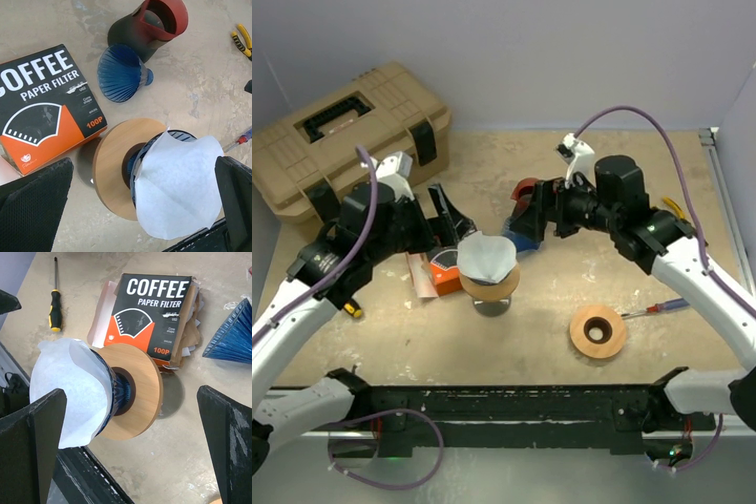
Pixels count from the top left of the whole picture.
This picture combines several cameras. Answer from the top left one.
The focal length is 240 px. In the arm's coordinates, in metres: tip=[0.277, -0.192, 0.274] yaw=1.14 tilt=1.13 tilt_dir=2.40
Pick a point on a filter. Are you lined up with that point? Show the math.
Filter: pixel (179, 180)
Going straight down, the gripper lands at: (60, 164)
Gap right in the image ~ 0.049 m
Gap up in the image ~ -0.015 m
Image right, in the arm's axes = (cos(yaw), sin(yaw)) = (cos(1.14), sin(1.14)) = (0.418, 0.909)
Image up, in the arm's axes = (-sin(yaw), cos(yaw)) = (-0.909, 0.418)
Move = gap right * image right + gap up * image up = 0.049 * (0.418, 0.909) + (-0.015) * (-0.909, 0.418) = (0.034, 0.038) m
Target = tip + move = (0.277, -0.192) + (0.034, 0.038) = (0.311, -0.154) m
Length of the move = sqrt(0.034**2 + 0.038**2) = 0.051 m
Lined up (within 0.02 m)? 0.051 >= 0.02, so no
